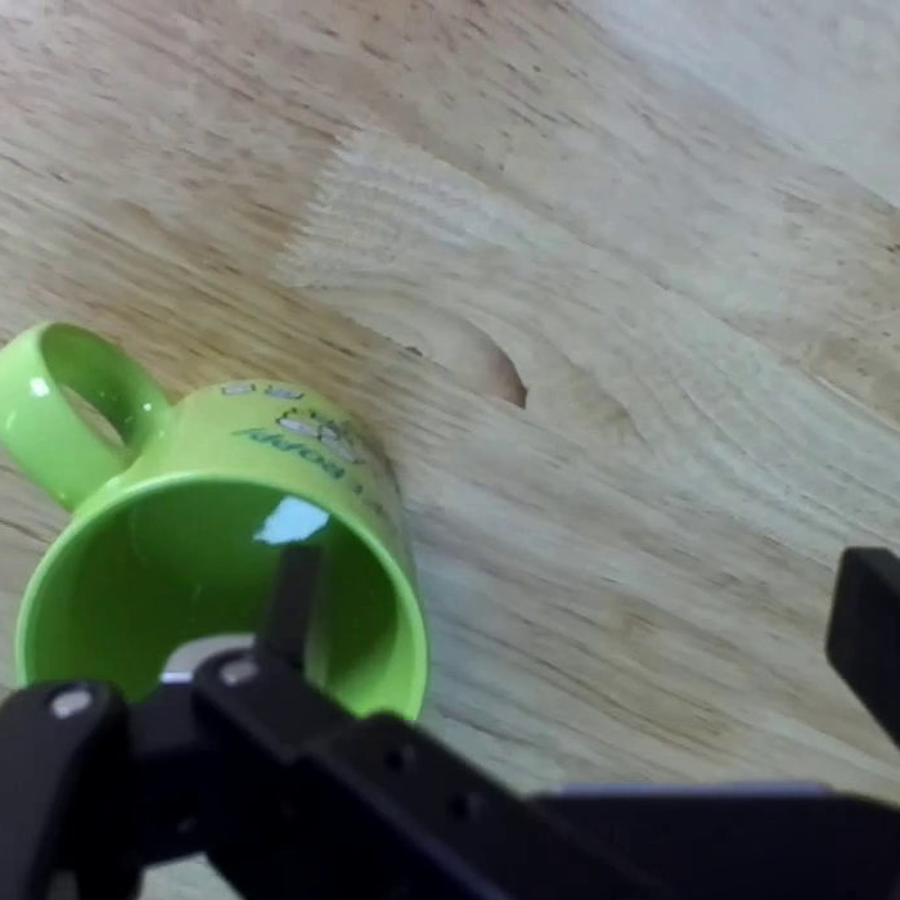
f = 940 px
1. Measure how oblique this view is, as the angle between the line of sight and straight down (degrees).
17
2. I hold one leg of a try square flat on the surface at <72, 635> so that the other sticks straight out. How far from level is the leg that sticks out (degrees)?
3
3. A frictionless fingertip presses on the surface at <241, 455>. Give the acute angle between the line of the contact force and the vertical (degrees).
89
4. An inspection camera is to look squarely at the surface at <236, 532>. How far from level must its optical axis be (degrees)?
87
